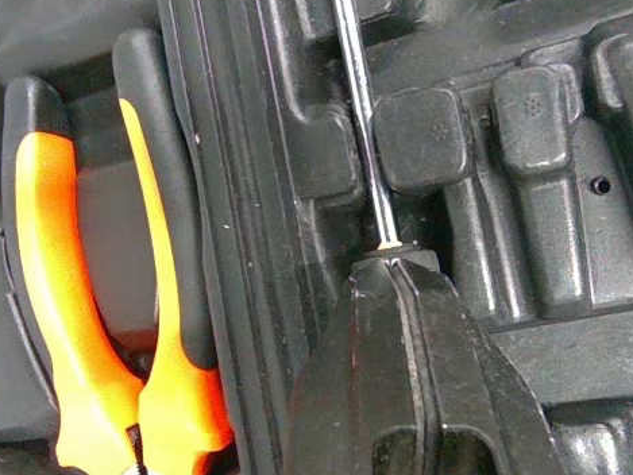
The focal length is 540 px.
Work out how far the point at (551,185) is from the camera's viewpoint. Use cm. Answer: 9.5
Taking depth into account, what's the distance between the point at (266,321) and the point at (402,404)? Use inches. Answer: 1.9
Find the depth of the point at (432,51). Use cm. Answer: 11.6
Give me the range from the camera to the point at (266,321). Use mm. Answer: 103
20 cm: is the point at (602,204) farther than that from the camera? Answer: no
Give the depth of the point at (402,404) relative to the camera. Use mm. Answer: 60
